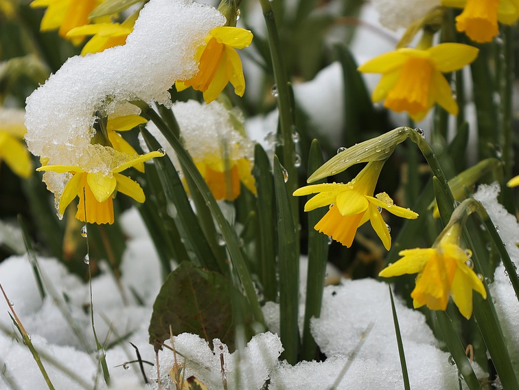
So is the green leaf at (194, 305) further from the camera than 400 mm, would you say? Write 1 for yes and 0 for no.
1
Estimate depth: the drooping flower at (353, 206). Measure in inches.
The depth is 18.5 in.
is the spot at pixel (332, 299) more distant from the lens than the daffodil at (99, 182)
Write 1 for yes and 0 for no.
1
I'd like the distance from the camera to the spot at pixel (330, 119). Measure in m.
Roughly 0.715 m.
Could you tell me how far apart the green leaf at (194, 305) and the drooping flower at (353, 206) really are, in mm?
Straight line: 111 mm.
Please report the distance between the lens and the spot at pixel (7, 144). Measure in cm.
It's 66.9 cm away.
